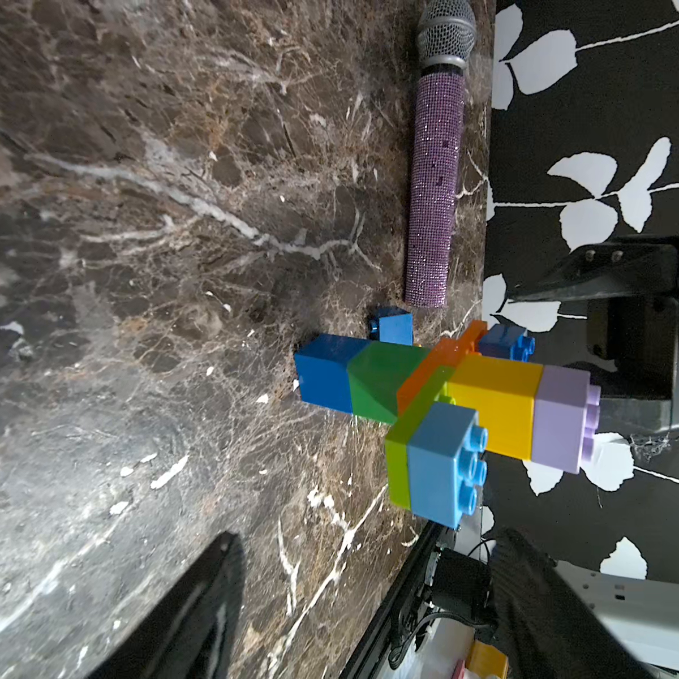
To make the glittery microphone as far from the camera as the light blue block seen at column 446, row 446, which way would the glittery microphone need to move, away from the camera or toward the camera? toward the camera
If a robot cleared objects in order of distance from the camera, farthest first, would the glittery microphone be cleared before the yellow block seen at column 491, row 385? yes
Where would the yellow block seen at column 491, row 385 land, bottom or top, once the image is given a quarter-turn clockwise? bottom
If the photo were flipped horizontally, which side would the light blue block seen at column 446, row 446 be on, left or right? left
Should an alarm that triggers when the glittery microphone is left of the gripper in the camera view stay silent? yes
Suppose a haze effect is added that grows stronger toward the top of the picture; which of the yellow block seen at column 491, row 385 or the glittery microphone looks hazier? the glittery microphone
